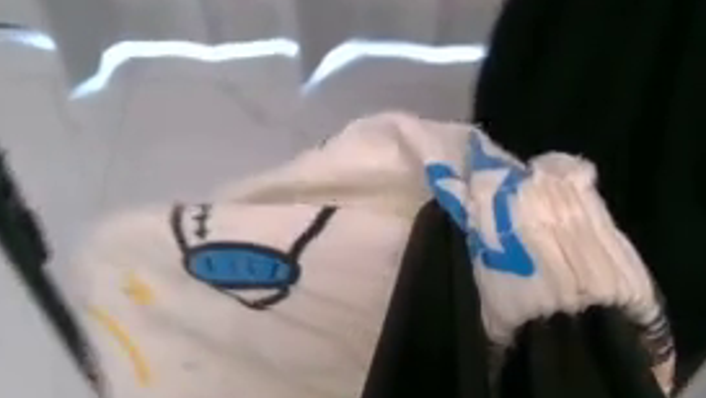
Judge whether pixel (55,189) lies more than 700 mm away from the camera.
Yes.
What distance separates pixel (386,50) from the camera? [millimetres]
That's 1628 mm.
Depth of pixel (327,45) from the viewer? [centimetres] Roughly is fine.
I'd say 160 cm.
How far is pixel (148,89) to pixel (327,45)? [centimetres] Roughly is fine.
It's about 34 cm.
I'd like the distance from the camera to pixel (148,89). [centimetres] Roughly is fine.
Its depth is about 157 cm.
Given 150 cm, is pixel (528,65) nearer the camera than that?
Yes.
